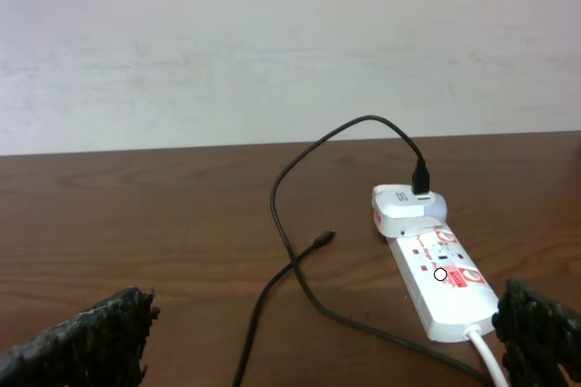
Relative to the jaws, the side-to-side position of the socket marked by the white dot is 10.8 cm to the right.
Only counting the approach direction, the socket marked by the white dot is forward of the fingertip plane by 17.7 cm.
